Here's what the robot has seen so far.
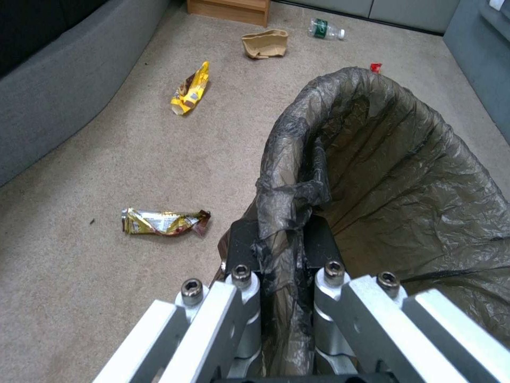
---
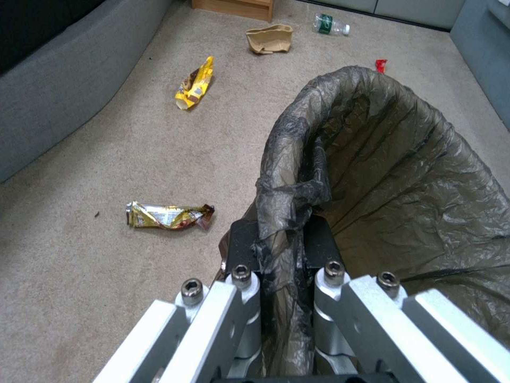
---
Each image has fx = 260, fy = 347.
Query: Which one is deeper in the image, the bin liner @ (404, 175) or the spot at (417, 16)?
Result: the spot at (417, 16)
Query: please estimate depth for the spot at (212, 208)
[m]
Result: approx. 0.575 m
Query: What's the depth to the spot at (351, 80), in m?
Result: approx. 0.168 m
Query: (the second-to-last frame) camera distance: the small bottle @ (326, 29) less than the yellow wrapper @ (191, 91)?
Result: no
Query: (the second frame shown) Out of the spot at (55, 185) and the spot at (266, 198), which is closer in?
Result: the spot at (266, 198)
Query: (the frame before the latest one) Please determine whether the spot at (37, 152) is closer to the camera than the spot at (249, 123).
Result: yes
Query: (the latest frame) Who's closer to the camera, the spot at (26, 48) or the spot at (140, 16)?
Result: the spot at (26, 48)
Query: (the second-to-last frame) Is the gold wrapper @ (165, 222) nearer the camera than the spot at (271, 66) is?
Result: yes
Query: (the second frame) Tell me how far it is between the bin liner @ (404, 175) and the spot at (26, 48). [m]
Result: approx. 0.733 m
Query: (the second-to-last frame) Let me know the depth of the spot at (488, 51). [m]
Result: approx. 1.032 m
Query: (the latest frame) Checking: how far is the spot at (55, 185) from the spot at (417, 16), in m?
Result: approx. 1.666 m
